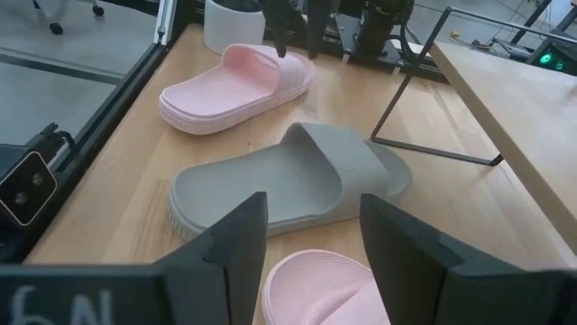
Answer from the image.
Q1. Estimate depth: the surface at column 339, row 196.
A) 10.5 in
B) 15.1 in
C) 21.5 in
D) 30.8 in
A1. A

Q2. Work out how far the surface at column 101, row 18 is from the camera's viewpoint.
A) 84.8 in
B) 54.9 in
C) 131.0 in
D) 35.6 in
A2. A

Q3. Depth comparison between the surface at column 126, row 23 and the grey-green slide at column 288, row 185: which is farther?
A) the surface at column 126, row 23
B) the grey-green slide at column 288, row 185
A3. A

